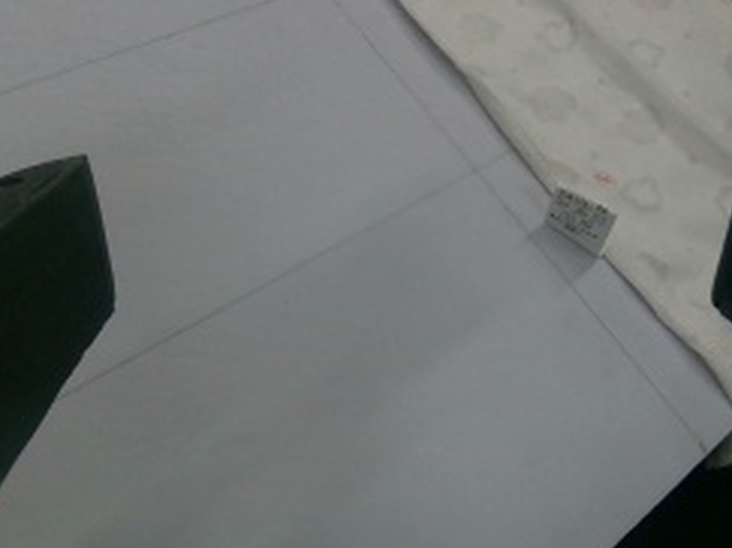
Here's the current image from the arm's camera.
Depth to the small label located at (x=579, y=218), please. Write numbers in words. one hundred ninety-six millimetres
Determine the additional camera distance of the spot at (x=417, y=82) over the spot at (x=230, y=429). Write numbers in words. fifty-nine millimetres
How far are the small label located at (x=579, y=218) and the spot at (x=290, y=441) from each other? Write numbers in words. one hundred six millimetres
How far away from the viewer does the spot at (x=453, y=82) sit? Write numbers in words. two hundred twenty-seven millimetres
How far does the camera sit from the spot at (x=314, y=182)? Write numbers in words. two hundred millimetres
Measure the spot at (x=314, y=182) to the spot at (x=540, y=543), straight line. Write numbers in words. one hundred eighteen millimetres
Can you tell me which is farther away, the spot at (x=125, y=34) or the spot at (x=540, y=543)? the spot at (x=125, y=34)
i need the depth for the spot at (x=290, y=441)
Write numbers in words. one hundred sixty-six millimetres
